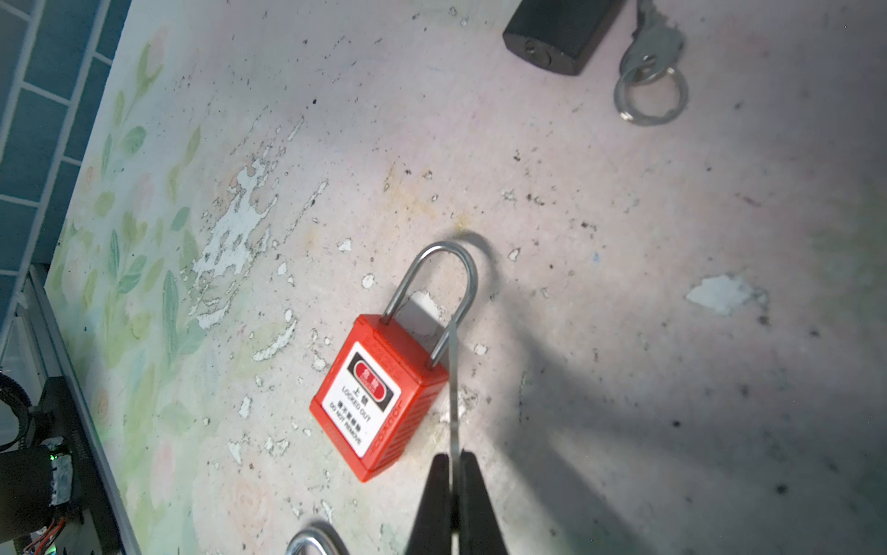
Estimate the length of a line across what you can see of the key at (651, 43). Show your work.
Actual size ≈ 1.5 cm
Opposite edges: (634, 39), (681, 52)
Apparent size = √((681 − 634)² + (52 − 39)²) = 49 px
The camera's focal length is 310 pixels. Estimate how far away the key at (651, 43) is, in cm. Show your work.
Depth = focal length × actual size / apparent size = 310 × 1.5 / 49 = 9.5 cm
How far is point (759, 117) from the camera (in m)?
0.09
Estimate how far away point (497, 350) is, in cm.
11.6
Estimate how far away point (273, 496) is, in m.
0.16
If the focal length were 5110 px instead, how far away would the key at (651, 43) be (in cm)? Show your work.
Depth = focal length × actual size / apparent size = 5110 × 1.5 / 49 = 156.4 cm
